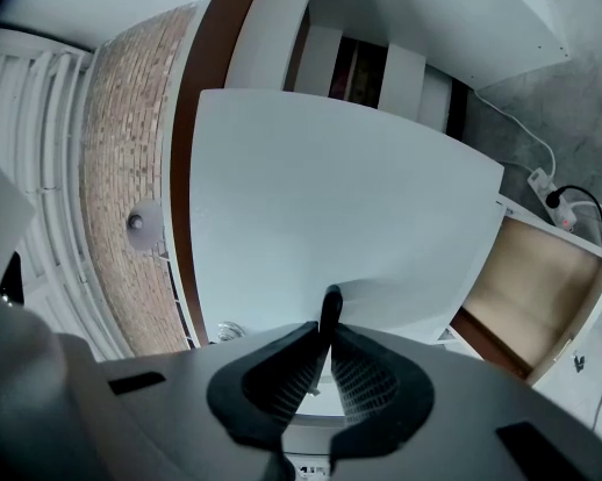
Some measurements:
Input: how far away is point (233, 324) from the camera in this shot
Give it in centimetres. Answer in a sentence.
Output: From the viewpoint of this photo, point (233, 324) is 12.3 cm away.
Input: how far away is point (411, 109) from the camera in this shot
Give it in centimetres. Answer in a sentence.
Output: From the viewpoint of this photo, point (411, 109) is 44.2 cm away.
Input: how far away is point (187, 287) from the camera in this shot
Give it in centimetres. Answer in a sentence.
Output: From the viewpoint of this photo, point (187, 287) is 21.3 cm away.
